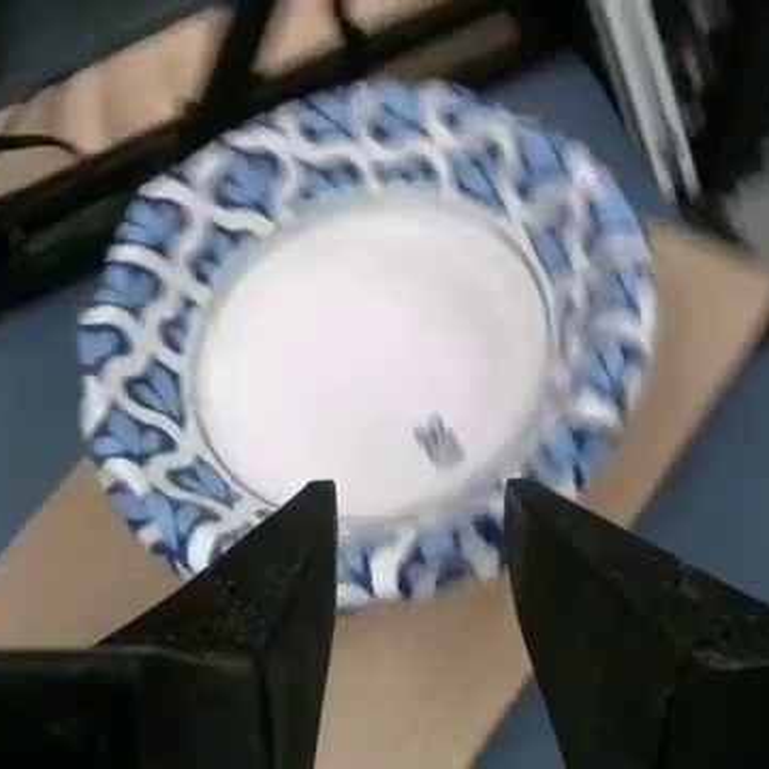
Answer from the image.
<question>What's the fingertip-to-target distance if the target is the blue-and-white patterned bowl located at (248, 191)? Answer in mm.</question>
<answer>186 mm</answer>
